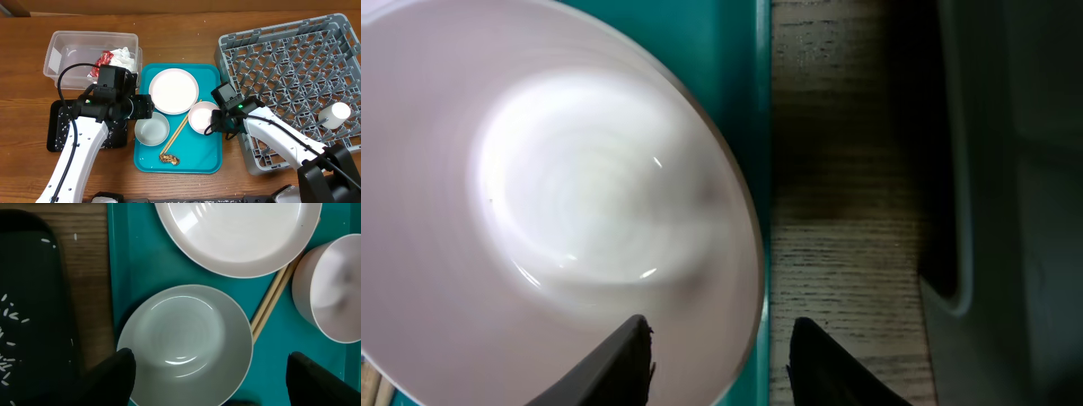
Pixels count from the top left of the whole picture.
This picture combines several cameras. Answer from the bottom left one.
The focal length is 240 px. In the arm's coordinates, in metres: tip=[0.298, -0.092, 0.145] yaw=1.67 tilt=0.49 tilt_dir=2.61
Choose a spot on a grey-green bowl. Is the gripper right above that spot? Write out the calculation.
Grey-green bowl: at (186, 339)
Where the gripper would land: (166, 303)
Error right in the image ≈ 0.020 m
Error up in the image ≈ -0.039 m
Image right, in the arm's axes = (cos(yaw), sin(yaw)) = (cos(1.67), sin(1.67)) = (-0.099, 0.995)
Image up, in the arm's axes = (-sin(yaw), cos(yaw)) = (-0.995, -0.099)
Move = error right * image right + error up * image up = 0.020 * (-0.099, 0.995) + (-0.039) * (-0.995, -0.099) = (0.037, 0.024) m
New position = tip + move = (0.298, -0.092) + (0.037, 0.024) = (0.335, -0.068) m
Length of the move = sqrt(0.037^2 + 0.024^2) = 0.044 m
Lined up (within 0.02 m)? 0.044 >= 0.02, so no
